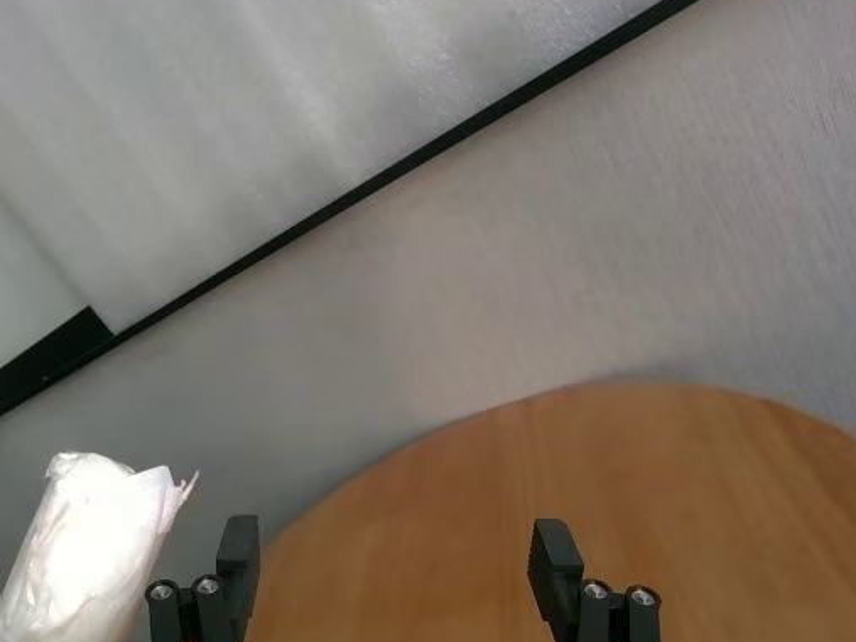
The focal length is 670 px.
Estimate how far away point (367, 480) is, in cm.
67.5
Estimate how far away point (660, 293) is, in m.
0.52
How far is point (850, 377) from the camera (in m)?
0.50
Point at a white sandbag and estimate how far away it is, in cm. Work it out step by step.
Location: (75, 585)
Edge pixels: (8, 581), (125, 631)
Span in pixels = √((125 − 8)² + (631 − 581)²) = 127 px
Physical span ≈ 4.5 cm
Distance from the camera = focal length × physical span ÷ span in pixels = 670 × 4.5 ÷ 127 = 23.7 cm
